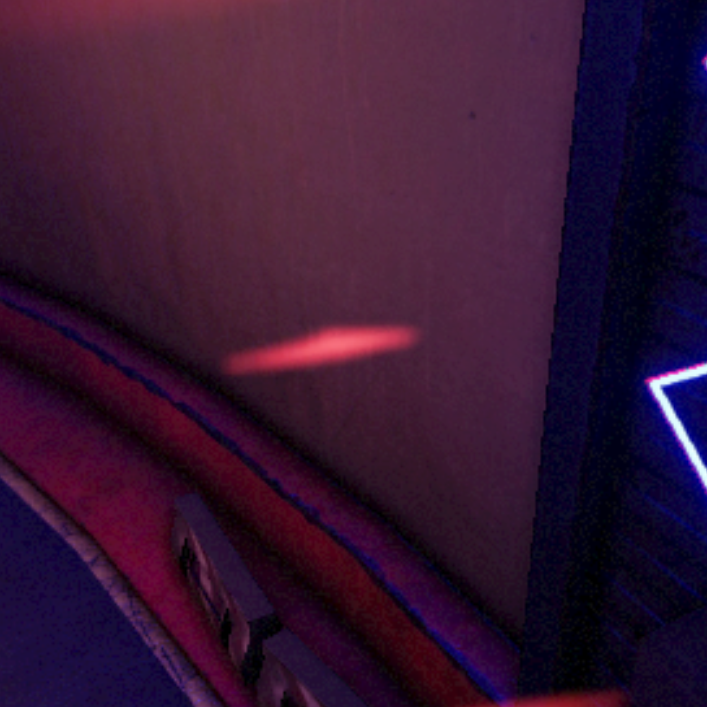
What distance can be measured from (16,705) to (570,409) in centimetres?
721

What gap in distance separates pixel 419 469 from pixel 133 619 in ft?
13.9

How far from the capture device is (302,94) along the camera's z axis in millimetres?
7840

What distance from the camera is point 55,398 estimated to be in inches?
568

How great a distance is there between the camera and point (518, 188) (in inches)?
225

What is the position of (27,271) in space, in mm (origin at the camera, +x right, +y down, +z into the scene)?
(-5613, -1262, 15278)

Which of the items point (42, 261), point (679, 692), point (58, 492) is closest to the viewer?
point (679, 692)

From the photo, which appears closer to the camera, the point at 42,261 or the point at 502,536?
the point at 502,536

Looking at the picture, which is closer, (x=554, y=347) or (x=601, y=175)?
(x=601, y=175)

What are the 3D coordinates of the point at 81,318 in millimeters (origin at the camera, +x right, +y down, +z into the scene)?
(-4389, -442, 14158)

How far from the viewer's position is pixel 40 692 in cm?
873

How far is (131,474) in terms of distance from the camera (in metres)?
12.3

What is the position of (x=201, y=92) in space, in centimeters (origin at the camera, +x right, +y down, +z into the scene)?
(-155, -259, 941)

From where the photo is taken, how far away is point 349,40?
7074 millimetres

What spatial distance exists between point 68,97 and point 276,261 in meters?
4.68

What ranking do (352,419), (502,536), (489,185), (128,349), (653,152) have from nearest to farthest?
(653,152), (489,185), (502,536), (352,419), (128,349)

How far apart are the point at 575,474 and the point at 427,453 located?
320cm

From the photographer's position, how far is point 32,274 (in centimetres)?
1517

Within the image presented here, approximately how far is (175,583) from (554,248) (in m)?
6.69

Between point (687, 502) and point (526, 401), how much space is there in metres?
2.13

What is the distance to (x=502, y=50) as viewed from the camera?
18.3 ft

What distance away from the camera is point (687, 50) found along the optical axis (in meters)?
3.68

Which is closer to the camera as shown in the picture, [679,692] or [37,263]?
[679,692]
